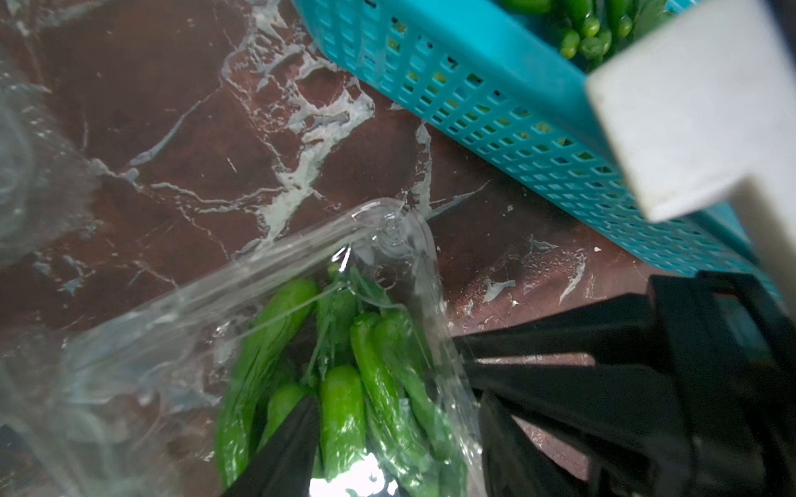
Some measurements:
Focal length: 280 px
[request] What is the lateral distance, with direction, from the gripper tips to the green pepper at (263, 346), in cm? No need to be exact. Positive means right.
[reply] -6
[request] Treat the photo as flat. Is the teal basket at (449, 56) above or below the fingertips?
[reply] above
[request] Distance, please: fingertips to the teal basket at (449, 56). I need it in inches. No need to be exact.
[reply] 5
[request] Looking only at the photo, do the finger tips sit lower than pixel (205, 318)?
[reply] yes
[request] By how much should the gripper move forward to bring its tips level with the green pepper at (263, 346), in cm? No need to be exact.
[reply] 4
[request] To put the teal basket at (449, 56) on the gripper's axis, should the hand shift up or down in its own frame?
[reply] up
